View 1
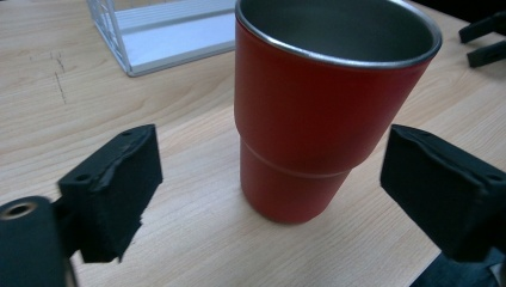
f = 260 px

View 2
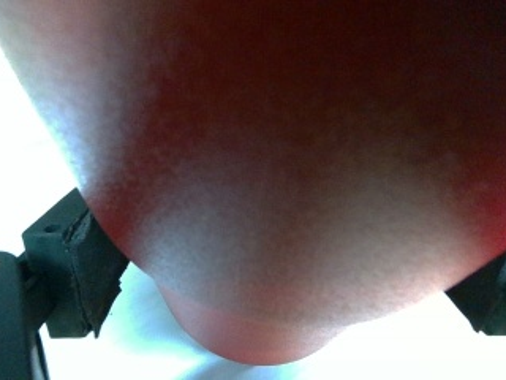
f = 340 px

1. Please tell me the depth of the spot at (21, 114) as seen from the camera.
Approx. 204 mm.
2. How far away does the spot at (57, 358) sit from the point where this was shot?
Approx. 130 mm.
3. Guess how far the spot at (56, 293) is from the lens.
Approx. 73 mm.
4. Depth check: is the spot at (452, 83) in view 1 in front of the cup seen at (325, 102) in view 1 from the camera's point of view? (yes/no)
No.
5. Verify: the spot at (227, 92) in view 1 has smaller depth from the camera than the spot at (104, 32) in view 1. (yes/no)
Yes.
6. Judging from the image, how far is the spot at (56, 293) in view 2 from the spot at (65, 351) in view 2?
Approx. 77 mm.
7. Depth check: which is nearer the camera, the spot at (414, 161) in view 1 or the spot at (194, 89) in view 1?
The spot at (414, 161) in view 1.
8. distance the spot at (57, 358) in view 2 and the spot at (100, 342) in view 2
Approx. 16 mm.
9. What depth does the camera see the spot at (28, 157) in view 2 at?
Approx. 185 mm.
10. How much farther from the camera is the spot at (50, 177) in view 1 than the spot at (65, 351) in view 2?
70 mm.
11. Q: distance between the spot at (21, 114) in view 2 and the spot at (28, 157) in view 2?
Approx. 37 mm.
